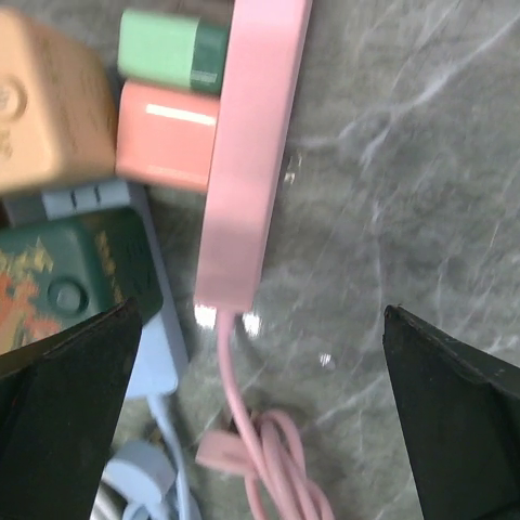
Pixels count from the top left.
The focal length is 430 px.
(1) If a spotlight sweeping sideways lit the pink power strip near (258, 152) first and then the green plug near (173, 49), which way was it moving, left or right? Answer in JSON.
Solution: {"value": "left"}
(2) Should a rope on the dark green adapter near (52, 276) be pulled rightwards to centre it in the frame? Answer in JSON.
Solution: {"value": "yes"}
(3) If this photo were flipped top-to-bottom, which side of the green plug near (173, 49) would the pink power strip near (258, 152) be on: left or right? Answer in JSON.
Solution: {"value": "right"}
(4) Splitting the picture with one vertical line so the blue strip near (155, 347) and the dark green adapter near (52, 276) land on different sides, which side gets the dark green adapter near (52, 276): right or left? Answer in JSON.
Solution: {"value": "left"}
